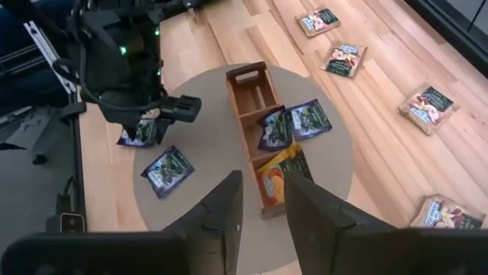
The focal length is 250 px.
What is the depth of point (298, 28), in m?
0.521
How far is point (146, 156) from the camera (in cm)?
45.3
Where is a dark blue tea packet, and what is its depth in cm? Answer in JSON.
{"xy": [170, 169], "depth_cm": 42.9}
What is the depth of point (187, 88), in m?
0.501
